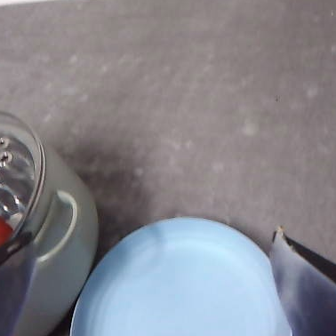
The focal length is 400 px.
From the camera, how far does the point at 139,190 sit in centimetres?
47.9

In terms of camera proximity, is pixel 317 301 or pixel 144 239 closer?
pixel 317 301

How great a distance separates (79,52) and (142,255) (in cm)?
42.8

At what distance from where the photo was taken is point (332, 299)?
97mm

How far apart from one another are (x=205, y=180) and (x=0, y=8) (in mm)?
737

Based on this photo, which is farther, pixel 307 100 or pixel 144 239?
pixel 307 100

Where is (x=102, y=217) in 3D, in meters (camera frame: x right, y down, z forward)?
(-0.077, 0.059, 0.472)

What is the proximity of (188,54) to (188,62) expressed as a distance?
0.062 ft

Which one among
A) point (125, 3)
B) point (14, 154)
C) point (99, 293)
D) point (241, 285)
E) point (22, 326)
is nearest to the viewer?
point (22, 326)

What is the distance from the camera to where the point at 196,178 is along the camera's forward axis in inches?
18.35

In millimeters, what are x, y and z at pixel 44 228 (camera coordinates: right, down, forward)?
(-104, 51, 335)

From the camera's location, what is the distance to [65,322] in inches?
16.11

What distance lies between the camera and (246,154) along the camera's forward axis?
1.524ft

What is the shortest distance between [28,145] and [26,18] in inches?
22.41

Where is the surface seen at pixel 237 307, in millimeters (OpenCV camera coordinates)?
(63, 126, 366)

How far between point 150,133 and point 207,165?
0.10 metres

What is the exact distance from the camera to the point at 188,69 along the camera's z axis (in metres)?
0.58

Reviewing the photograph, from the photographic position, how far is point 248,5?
63.1cm

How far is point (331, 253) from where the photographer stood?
0.37 metres

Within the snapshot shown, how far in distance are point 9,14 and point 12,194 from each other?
573 mm

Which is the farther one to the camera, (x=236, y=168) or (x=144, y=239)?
(x=236, y=168)

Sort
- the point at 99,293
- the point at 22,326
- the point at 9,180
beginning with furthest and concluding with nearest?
1. the point at 9,180
2. the point at 99,293
3. the point at 22,326

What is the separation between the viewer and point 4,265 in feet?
0.34
